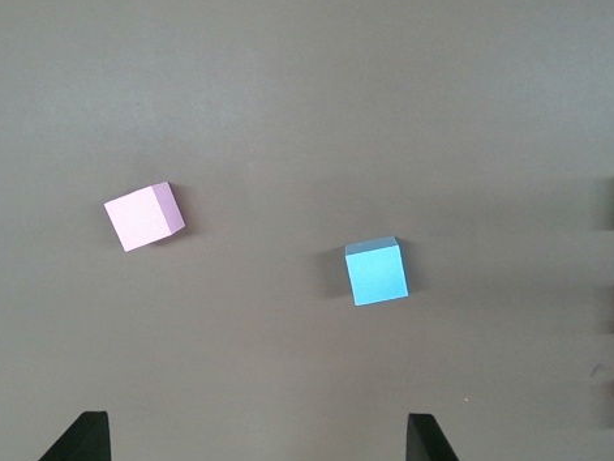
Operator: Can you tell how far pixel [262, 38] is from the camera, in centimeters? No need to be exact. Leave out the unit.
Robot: 59
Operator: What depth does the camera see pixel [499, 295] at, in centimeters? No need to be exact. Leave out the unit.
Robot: 63
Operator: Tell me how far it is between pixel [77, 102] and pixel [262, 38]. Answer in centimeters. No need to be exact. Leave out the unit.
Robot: 24
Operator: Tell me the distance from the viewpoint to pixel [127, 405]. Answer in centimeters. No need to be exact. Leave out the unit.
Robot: 68
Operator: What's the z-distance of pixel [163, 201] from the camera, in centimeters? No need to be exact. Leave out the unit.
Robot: 58
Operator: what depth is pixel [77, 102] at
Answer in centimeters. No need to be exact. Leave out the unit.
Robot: 61
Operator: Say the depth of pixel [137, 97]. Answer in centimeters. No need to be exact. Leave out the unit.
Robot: 61
